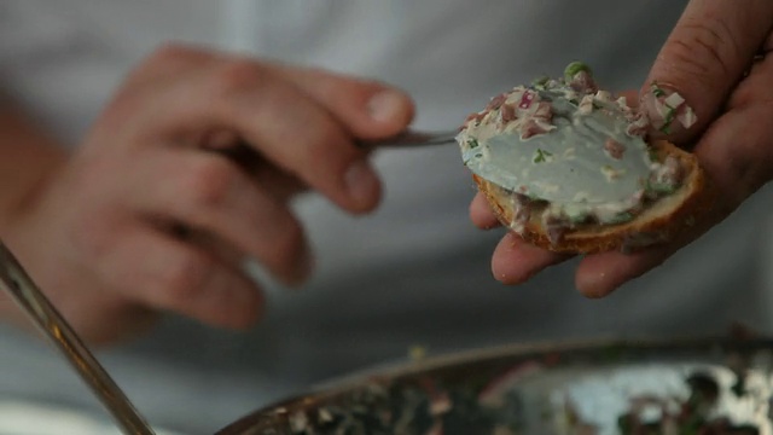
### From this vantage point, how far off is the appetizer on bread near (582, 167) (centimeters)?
Roughly 52.3 centimetres

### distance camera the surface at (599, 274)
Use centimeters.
Roughly 54.4 centimetres

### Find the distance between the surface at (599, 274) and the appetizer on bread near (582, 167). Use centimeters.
Roughly 4.1 centimetres

